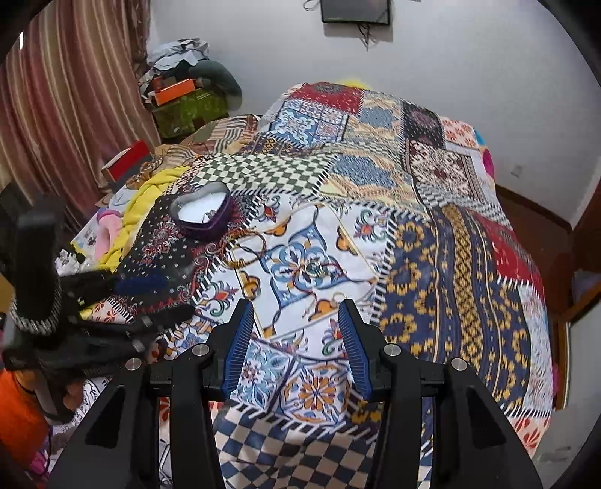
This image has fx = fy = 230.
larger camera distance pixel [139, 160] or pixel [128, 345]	Pixel [139, 160].
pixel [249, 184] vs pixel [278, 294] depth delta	11 cm.
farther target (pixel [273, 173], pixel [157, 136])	Pixel [157, 136].
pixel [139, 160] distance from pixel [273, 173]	108 cm.
